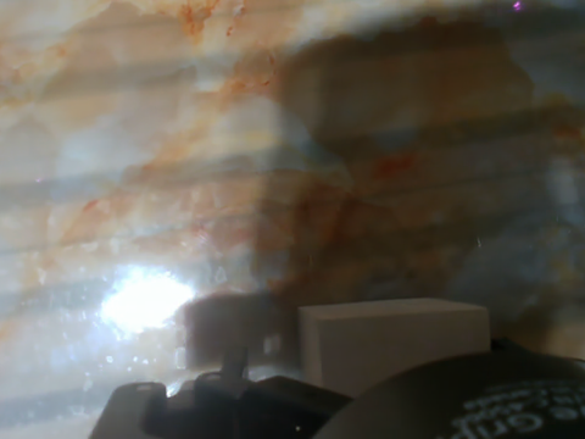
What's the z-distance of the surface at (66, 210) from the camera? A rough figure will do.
It's about 9 inches away.

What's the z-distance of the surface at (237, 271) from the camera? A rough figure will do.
It's about 10 inches away.

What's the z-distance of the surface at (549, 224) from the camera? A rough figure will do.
It's about 10 inches away.

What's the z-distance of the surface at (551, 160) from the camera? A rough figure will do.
It's about 10 inches away.

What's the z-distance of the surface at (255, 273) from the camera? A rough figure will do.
It's about 10 inches away.

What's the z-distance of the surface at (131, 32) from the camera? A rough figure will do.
It's about 9 inches away.

